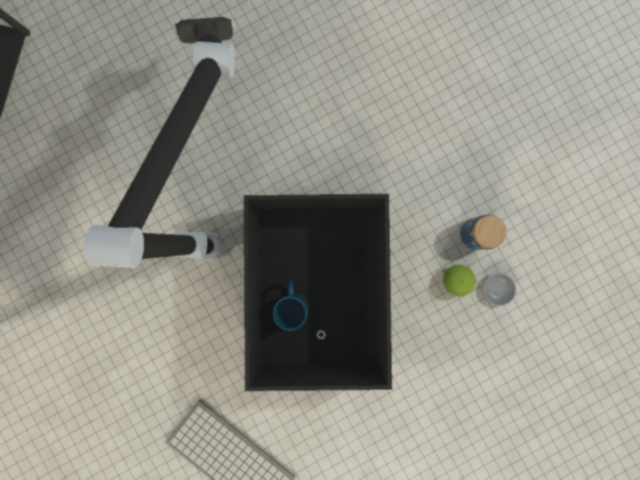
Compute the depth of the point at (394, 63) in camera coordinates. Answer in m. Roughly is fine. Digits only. 1.3
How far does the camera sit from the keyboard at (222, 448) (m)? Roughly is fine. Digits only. 1.2
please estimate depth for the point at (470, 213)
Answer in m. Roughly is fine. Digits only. 1.3
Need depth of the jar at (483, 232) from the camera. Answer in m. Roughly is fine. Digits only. 1.1
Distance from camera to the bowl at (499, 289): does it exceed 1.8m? no
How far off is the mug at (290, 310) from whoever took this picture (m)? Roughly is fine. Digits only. 1.3
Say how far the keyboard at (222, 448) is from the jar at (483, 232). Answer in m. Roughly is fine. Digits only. 0.8
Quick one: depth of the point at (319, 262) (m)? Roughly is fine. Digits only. 1.3
